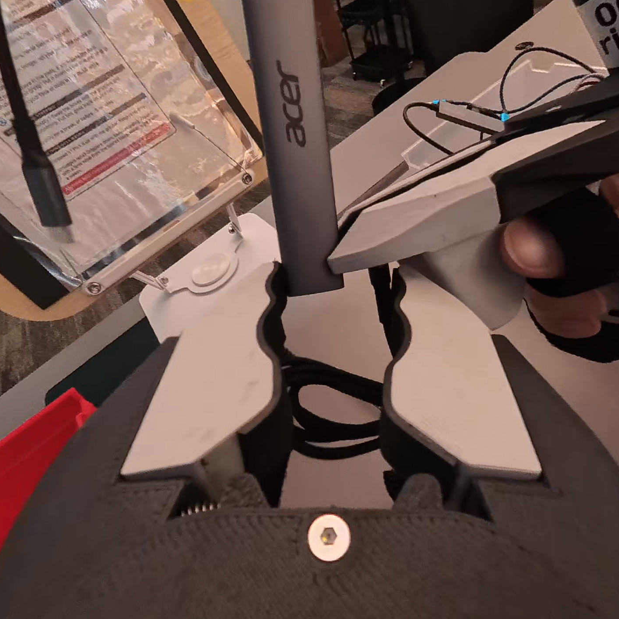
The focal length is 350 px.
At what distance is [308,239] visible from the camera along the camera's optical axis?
0.119 metres

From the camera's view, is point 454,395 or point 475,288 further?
point 475,288

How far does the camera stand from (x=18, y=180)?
33.8 cm

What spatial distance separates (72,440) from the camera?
73mm

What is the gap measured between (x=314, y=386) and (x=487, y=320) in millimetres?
269

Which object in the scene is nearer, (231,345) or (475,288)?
(231,345)

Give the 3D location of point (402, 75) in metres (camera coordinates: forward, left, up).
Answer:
(1.785, -0.499, 1.255)

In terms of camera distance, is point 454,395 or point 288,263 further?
point 288,263

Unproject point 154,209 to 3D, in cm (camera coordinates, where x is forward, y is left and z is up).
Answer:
(38.0, 15.9, 10.6)

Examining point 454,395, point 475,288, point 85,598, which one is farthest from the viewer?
point 475,288

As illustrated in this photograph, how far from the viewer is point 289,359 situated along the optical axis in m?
0.145

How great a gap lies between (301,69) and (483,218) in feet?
0.232

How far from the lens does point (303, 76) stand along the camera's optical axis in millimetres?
105

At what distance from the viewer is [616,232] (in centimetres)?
9.6

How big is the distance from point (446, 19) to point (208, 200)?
79.4cm

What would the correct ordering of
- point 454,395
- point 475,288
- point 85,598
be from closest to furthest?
point 85,598 → point 454,395 → point 475,288

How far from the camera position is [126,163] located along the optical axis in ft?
1.186

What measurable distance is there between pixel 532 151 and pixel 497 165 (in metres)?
0.011

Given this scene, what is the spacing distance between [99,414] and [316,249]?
0.246 feet

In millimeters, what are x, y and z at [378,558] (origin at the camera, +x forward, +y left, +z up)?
(49, -10, -33)

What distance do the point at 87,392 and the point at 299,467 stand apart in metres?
0.329

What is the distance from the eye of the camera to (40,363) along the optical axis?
1.888 meters

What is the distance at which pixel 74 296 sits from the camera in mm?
381
